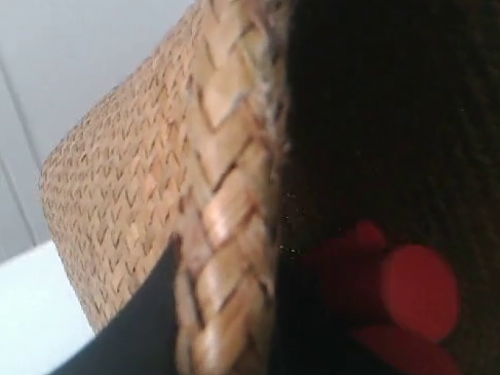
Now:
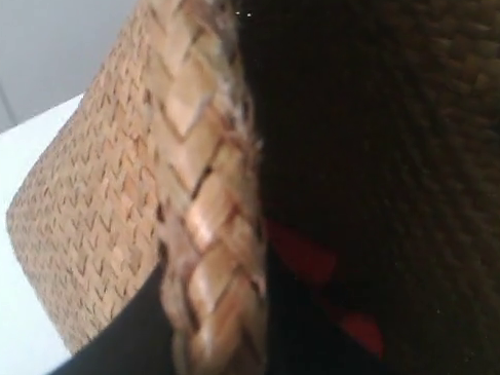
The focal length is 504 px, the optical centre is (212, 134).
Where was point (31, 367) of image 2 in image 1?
out of view
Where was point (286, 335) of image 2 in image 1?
on the gripper
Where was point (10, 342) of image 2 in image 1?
out of view
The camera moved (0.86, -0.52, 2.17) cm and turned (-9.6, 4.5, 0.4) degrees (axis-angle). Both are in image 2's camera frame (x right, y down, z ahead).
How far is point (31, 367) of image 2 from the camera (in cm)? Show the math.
Match in image 1: out of view, so can't triangulate
Estimated depth ~ 44.5 cm
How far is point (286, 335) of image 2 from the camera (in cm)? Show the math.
Match in image 1: it moves with the camera, so can't triangulate
Estimated depth ~ 7.5 cm
